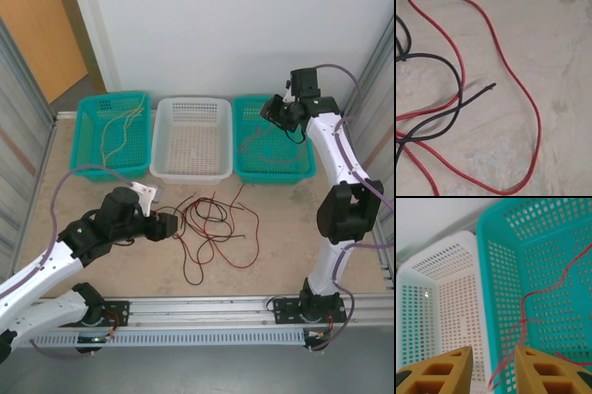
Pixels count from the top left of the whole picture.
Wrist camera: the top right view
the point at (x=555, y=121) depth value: 42.7 centimeters
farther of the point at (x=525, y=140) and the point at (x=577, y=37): the point at (x=577, y=37)
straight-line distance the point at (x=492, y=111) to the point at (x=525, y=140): 4.7 centimeters
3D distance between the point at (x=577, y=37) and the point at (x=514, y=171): 21.3 centimeters
